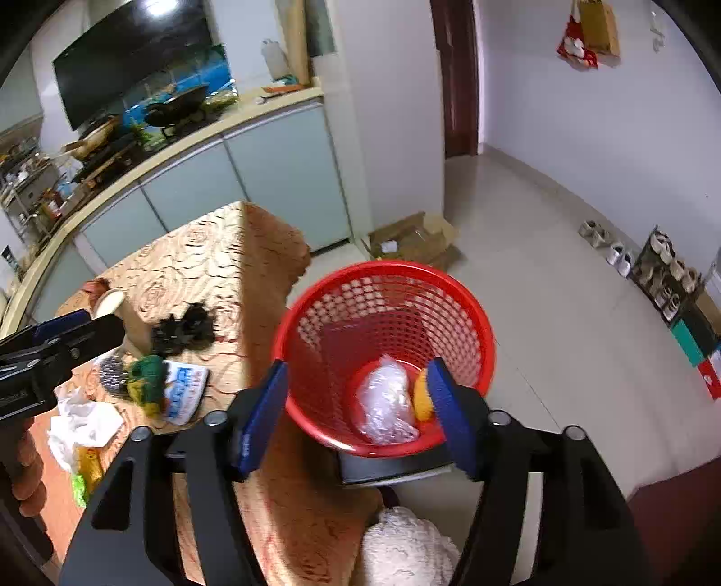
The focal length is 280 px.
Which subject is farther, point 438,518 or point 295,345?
point 438,518

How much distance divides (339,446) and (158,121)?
1266 millimetres

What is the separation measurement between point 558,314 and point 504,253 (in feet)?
1.313

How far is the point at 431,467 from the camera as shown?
317 millimetres

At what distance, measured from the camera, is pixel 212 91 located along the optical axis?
0.970m

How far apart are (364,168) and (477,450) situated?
87.4cm

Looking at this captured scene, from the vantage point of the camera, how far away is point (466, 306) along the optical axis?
0.863 ft

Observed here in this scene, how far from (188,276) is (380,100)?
69.6 centimetres

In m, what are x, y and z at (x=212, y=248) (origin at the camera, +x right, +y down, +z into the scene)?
(-0.224, -0.073, 0.382)

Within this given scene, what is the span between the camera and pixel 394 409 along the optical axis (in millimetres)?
314

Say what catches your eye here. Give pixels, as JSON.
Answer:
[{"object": "red mesh basket", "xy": [316, 316]}, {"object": "clear plastic bag", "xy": [388, 401]}]

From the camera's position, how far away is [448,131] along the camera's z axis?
172.6 cm

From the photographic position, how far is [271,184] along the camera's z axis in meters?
0.979

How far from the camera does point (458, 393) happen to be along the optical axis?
0.088 meters

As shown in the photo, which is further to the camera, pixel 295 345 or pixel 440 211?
pixel 440 211

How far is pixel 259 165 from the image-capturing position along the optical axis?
2.972ft

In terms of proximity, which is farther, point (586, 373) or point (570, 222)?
point (570, 222)

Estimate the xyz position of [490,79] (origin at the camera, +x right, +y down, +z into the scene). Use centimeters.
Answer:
(96.3, -158.0, 138.7)
